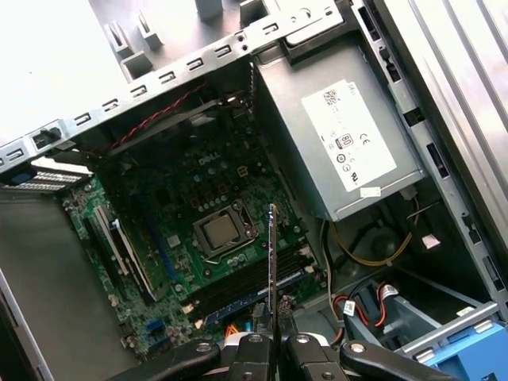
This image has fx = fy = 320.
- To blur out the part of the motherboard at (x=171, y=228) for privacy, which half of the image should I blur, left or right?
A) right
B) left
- B) left
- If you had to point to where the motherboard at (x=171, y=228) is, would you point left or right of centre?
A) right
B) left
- B) left
